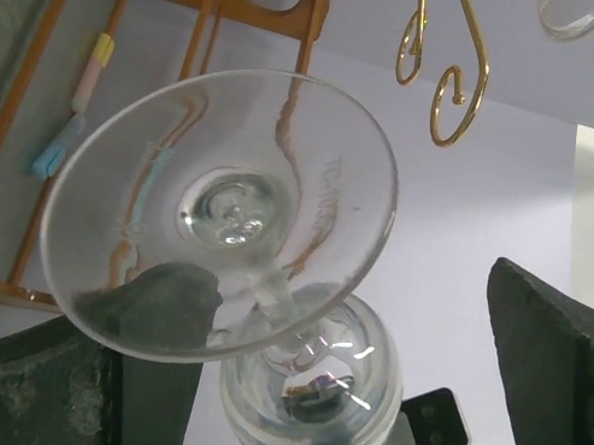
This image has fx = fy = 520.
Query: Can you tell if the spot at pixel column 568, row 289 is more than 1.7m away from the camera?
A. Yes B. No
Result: B
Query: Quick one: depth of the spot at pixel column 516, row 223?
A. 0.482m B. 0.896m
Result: B
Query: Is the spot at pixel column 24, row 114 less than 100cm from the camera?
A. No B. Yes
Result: B
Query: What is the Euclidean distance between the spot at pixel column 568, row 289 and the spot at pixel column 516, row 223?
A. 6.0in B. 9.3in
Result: A
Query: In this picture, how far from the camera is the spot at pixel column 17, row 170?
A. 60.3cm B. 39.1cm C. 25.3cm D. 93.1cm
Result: A
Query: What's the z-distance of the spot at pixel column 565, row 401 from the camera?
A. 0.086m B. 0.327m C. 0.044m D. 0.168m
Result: A
